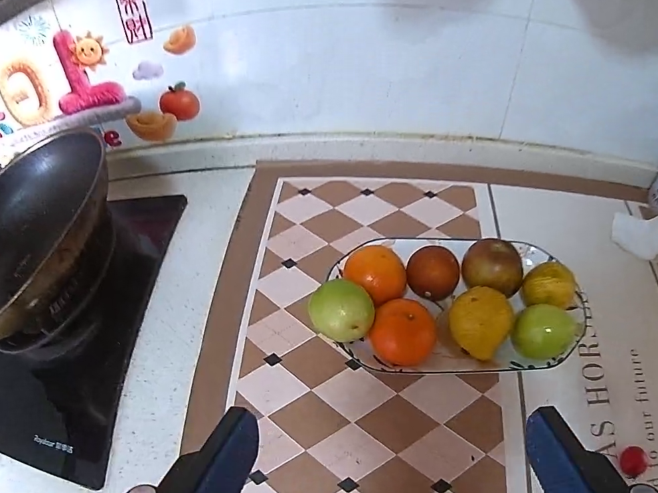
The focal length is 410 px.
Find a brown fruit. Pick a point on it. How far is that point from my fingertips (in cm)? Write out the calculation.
Where the fingertips would meet: at (389, 405), depth ≈ 13.1 cm
Brown fruit: at (433, 271), depth ≈ 39.2 cm
Forward = object depth - fingertip depth = 39.2 - 13.1 = 26.1 cm
Right of the fingertips ≈ 4.2 cm
Down from the fingertips ≈ -6.1 cm
Straight-line distance = √(forward² + right² + down²) = √(26.1² + 4.2² + (-6.1)²) = 27.1 cm
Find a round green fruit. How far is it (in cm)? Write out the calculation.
Location: (340, 308)
Edge pixels: (315, 291), (367, 330)
Size in pixels = √((367 - 315)² + (330 - 291)²) = 65 px
Real size ≈ 5.7 cm
Distance = focal length · real size / size in pixels = 410 · 5.7 / 65 = 36.0 cm
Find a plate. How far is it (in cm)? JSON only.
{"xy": [448, 359], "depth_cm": 39.1}
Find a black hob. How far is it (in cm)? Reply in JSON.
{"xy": [46, 411], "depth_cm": 34.0}
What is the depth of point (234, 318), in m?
0.42
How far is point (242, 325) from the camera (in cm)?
41.7
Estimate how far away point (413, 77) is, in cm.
45.1
